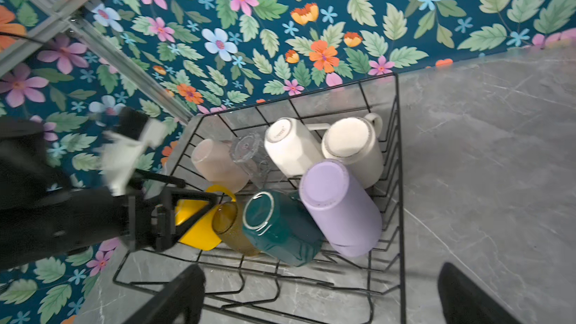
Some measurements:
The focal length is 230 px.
From the look of it, the lilac tumbler is 261 millimetres from the camera.
To bring the fingertips to the dish rack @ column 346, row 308, the gripper must move 43 millimetres to the right, 250 millimetres down and 133 millimetres forward.
Ignoring sideways offset, the dark green mug @ column 280, row 230 is ahead of the fingertips along the tool axis by 157 millimetres.
The gap from the gripper tips to the yellow mug @ column 199, row 237 is around 378 millimetres.
The horizontal offset in the image from the tool tip to the lilac tumbler is 32 millimetres to the right.
Lining my fingers up with the dark green mug @ column 280, row 230 takes a sideways move of 43 millimetres to the left.
